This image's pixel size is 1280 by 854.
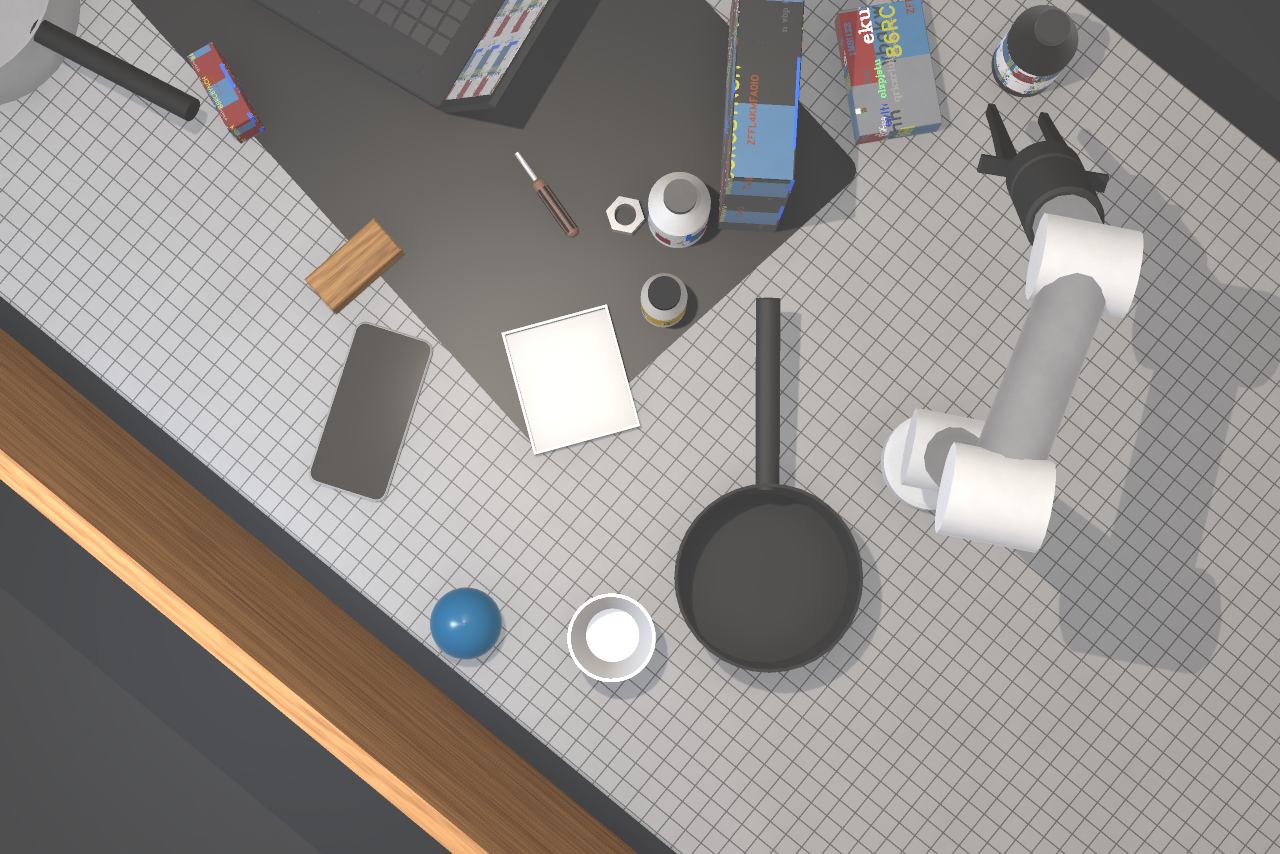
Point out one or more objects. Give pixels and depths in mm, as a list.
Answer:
- screwdriver (550, 201): 2144 mm
- ball (466, 623): 2067 mm

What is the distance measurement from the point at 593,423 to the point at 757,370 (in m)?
0.187

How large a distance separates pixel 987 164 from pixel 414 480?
2.049ft

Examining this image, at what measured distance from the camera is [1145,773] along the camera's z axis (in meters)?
2.124

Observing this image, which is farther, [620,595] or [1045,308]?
[620,595]

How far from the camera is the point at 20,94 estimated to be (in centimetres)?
215.4

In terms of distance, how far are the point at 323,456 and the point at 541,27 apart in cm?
46.6

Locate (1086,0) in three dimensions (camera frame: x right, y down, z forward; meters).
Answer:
(0.565, -0.540, 2.872)

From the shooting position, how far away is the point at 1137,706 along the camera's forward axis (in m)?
2.127

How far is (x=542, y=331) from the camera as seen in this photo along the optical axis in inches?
84.49

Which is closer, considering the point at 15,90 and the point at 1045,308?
the point at 1045,308

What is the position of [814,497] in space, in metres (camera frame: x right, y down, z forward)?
(0.157, 0.063, 2.045)

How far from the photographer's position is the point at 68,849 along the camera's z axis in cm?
280.9

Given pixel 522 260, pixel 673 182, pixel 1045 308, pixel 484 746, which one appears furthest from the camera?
pixel 484 746

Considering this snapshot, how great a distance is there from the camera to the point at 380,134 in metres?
2.161

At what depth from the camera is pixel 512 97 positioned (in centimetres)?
216.3

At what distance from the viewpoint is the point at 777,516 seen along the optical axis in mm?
2135

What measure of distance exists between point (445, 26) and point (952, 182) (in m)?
0.504
